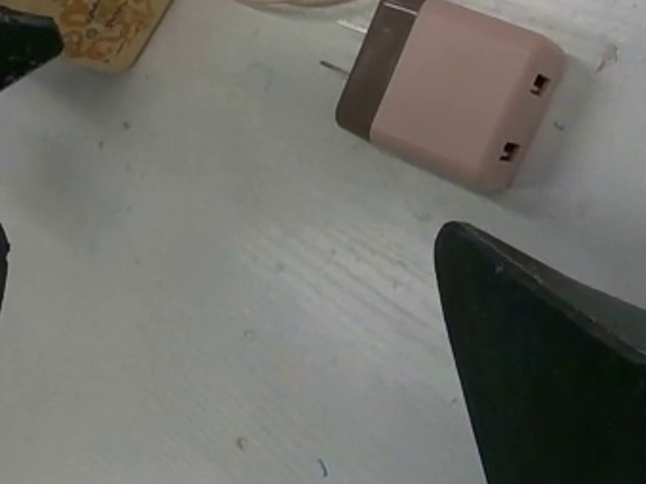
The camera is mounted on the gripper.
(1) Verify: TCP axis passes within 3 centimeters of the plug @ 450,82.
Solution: no
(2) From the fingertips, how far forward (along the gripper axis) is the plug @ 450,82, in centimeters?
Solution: 4.8 centimeters
